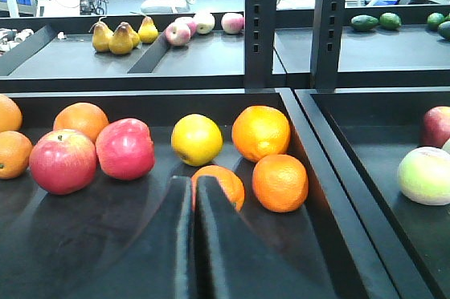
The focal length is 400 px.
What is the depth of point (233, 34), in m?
1.42
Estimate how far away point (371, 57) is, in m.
1.12
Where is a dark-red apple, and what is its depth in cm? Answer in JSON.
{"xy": [124, 143], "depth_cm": 57.3}
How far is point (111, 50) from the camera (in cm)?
124.7
